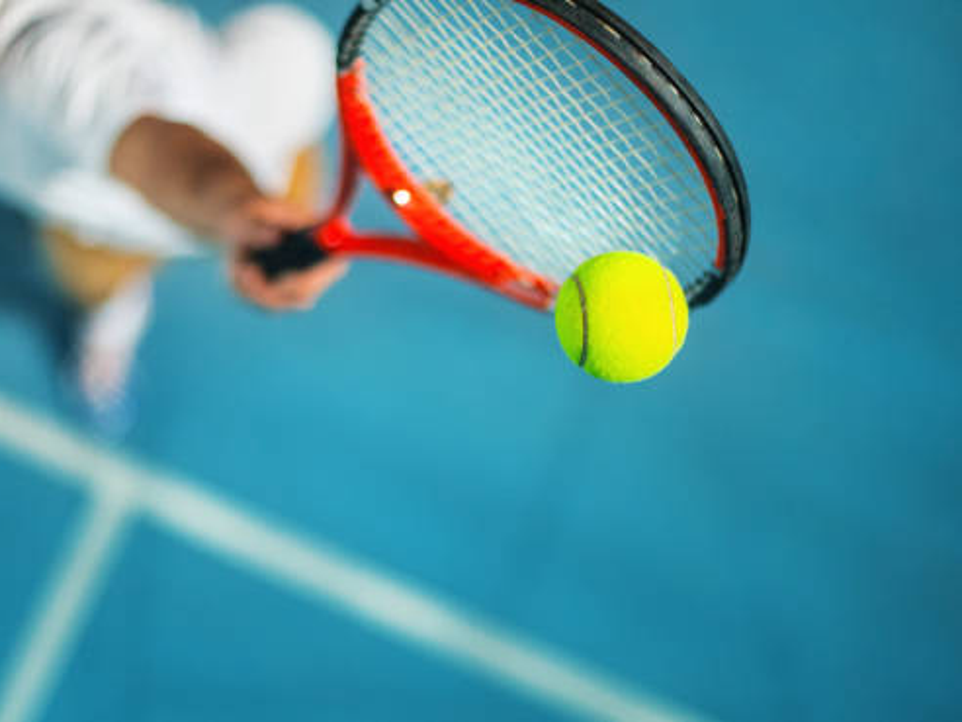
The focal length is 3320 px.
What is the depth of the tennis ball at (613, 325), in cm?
178.8
